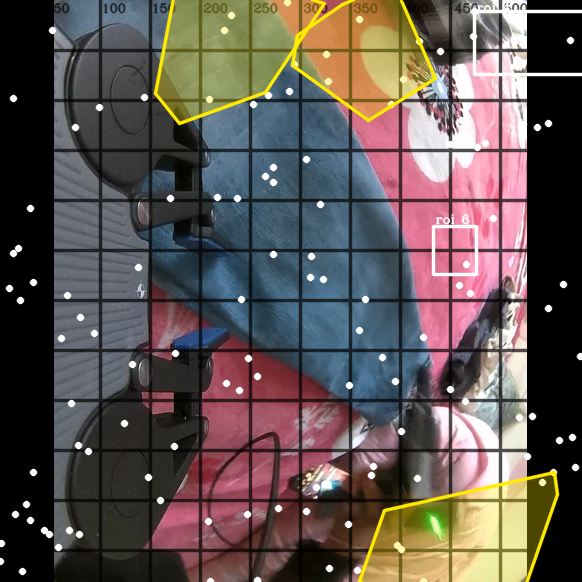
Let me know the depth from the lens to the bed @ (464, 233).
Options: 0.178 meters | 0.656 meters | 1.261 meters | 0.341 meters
0.341 meters
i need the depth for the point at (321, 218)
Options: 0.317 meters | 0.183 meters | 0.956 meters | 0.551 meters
0.183 meters
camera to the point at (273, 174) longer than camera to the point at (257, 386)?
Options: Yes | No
No
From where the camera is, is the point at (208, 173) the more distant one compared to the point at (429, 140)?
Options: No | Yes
No
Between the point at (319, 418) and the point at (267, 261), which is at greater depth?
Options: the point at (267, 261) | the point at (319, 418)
the point at (319, 418)
